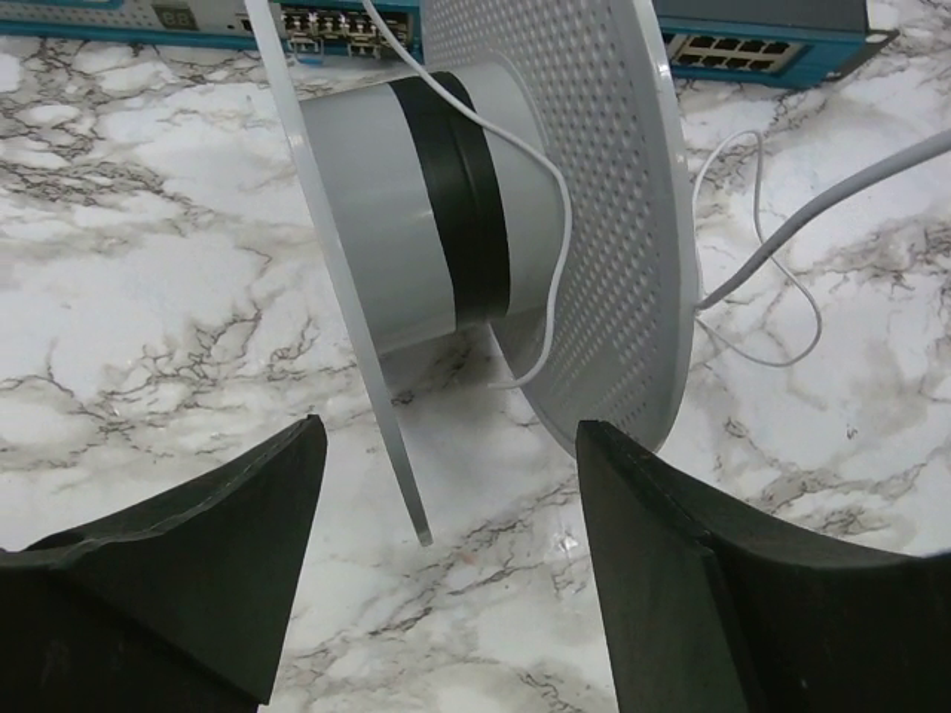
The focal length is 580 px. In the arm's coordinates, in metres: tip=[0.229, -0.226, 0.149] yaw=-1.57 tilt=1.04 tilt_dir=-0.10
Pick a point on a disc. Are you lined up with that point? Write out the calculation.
Disc: pixel (589, 60)
Going straight down, the gripper lands at: (420, 445)
Error right in the picture ≈ 0.022 m
Error up in the picture ≈ 0.076 m
Picture right, in the arm's axes = (cos(yaw), sin(yaw)) = (cos(-1.57), sin(-1.57)) = (0.001, -1.000)
Picture up, in the arm's axes = (-sin(yaw), cos(yaw)) = (1.000, 0.001)
Move = error right × picture right + error up × picture up = 0.022 × (0.001, -1.000) + 0.076 × (1.000, 0.001) = (0.076, -0.022) m
New position = tip + move = (0.229, -0.226) + (0.076, -0.022) = (0.305, -0.248) m
Length of the move = √(0.076² + (-0.022)²) = 0.079 m
Lined up (within 0.02 m)? 0.079 ≥ 0.02, so no
